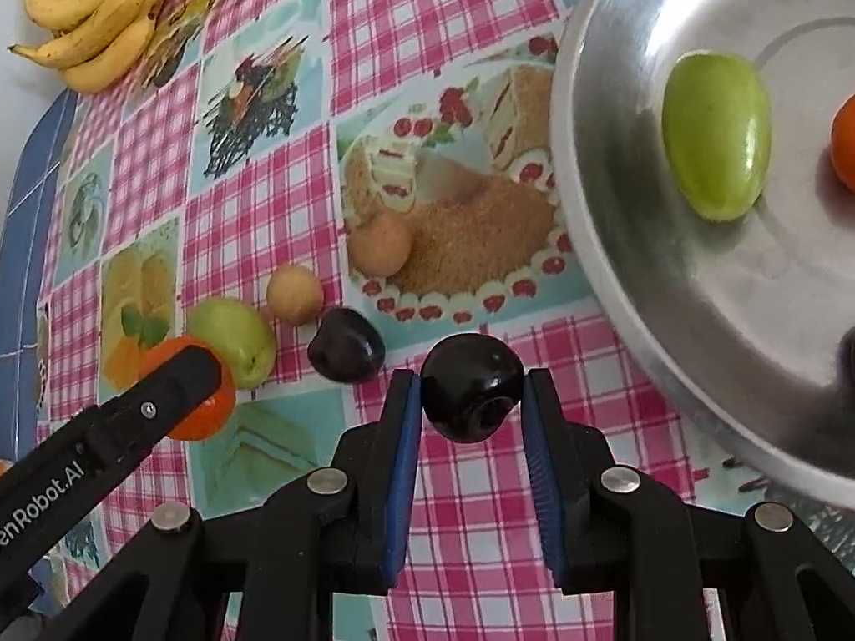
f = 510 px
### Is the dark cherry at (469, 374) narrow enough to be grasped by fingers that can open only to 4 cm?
yes

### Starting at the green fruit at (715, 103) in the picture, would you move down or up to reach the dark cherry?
down

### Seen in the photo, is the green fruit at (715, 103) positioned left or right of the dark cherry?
right

